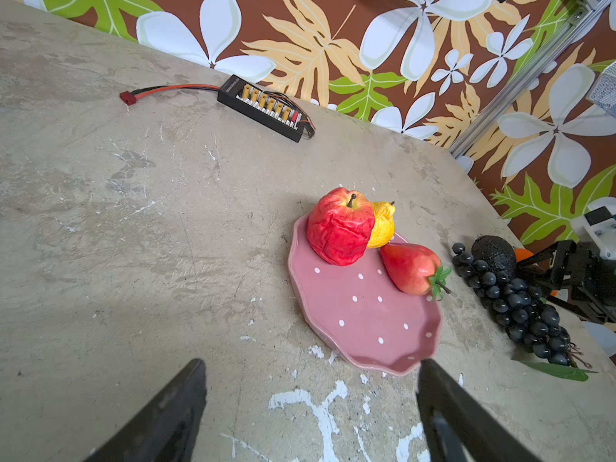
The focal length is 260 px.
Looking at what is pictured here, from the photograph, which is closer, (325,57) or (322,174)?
(322,174)

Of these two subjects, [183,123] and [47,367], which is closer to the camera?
[47,367]

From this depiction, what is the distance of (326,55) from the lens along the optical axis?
0.519 meters

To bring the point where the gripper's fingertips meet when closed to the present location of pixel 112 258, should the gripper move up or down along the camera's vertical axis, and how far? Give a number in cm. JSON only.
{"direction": "up", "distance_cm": 2.9}

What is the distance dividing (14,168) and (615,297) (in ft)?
2.114

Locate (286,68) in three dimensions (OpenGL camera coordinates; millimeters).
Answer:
(-43, 307, -519)

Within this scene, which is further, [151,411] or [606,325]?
[606,325]

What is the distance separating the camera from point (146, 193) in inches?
10.12

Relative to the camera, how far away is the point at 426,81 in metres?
0.619

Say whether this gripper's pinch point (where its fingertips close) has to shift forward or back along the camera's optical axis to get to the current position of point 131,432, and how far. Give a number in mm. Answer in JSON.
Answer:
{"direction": "back", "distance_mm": 32}

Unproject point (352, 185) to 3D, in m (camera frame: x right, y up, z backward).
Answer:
(0.073, 0.071, -0.427)

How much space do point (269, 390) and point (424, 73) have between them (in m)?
0.681

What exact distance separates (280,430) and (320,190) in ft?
0.900

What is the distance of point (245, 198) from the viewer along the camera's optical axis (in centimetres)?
30.8

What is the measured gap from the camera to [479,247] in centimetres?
43.0

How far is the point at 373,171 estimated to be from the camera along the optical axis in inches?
19.25

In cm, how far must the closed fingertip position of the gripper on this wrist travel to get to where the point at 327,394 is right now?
15.0

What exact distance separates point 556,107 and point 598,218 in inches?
15.41

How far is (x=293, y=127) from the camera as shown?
1.372 ft

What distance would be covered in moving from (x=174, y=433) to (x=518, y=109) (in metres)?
0.937

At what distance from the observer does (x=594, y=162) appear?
550 mm

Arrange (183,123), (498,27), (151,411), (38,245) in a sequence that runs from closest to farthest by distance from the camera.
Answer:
(151,411)
(38,245)
(183,123)
(498,27)

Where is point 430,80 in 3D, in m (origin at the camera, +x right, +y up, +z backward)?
(0.297, 0.342, -0.619)

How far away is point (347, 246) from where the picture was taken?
26.0cm

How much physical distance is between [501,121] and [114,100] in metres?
0.895

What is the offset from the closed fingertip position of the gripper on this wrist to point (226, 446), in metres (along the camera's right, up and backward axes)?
(-0.056, -0.085, -0.080)

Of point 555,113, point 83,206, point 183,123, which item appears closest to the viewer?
point 83,206
